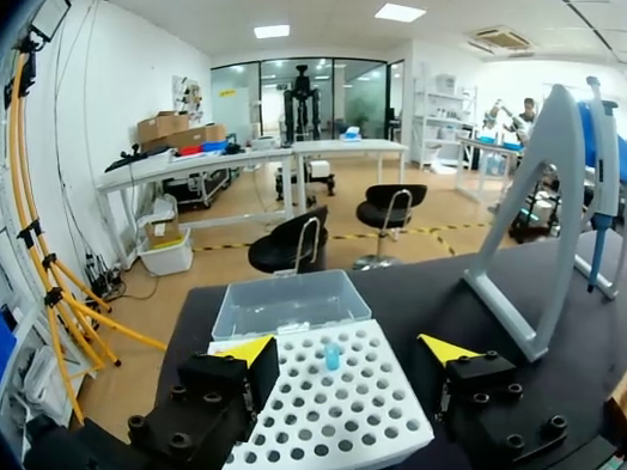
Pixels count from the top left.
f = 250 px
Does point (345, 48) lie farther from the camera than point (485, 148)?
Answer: Yes
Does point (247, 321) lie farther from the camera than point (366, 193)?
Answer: No
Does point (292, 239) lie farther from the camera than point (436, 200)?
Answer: No
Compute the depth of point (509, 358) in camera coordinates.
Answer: 18.5 cm
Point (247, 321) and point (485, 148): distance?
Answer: 320.1 cm
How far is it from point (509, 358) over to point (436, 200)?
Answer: 290.6 cm
